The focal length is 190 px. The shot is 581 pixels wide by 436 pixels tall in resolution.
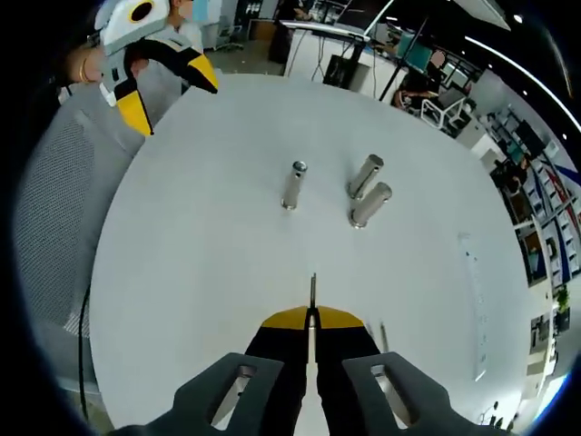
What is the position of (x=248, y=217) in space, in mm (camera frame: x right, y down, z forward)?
(-58, -4, 203)

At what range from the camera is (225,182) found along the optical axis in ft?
0.71

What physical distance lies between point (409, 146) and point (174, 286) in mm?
497

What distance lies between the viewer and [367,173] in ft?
0.71

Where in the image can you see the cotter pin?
(313, 289)

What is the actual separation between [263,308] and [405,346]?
0.17m

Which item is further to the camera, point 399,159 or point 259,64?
point 259,64

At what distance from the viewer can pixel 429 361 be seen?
16.0 cm

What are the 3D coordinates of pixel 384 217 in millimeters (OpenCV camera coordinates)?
(113, -6, 248)

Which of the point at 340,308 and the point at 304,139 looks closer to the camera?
the point at 340,308

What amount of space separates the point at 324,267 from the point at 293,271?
0.108 ft

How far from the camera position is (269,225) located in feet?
0.67

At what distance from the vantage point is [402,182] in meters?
0.30

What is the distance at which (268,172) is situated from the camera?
0.783 ft

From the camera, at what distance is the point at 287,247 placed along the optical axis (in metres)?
0.20

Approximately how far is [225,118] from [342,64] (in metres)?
2.27

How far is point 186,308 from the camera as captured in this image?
14.4 cm

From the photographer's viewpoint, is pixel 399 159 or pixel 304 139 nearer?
pixel 304 139
